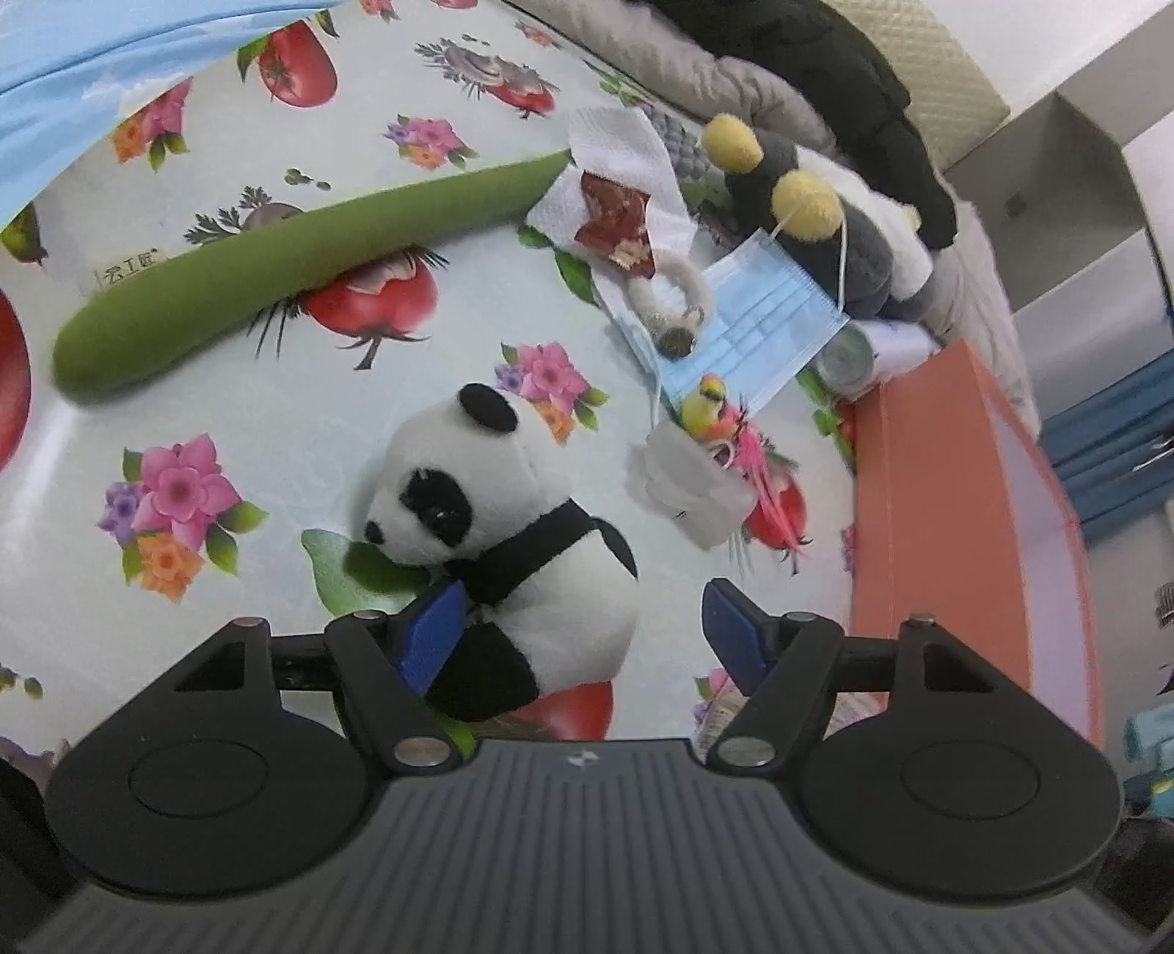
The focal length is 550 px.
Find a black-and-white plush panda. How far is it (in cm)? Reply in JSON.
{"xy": [500, 529], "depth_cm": 15.5}
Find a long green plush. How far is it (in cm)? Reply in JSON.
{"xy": [294, 265], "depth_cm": 18.8}
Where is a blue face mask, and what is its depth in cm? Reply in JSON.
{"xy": [756, 323], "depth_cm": 35.8}
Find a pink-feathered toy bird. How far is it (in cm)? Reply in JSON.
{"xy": [723, 426], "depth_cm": 28.4}
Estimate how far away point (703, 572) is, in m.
0.265
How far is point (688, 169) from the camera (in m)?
0.358
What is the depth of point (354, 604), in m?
0.172
